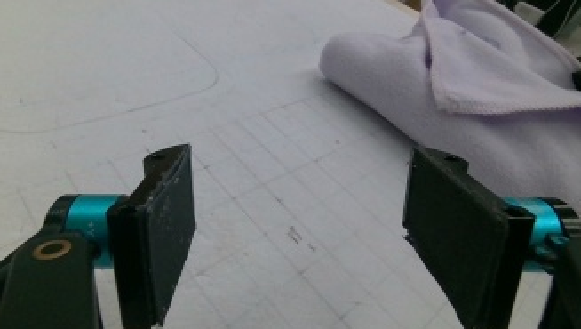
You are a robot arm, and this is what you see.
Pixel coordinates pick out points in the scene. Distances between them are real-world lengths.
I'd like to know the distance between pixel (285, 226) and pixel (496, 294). roughly 0.12 m
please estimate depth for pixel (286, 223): roughly 0.18 m
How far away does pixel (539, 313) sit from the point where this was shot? roughly 0.19 m
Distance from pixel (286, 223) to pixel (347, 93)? roughly 0.14 m
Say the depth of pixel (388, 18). roughly 0.46 m
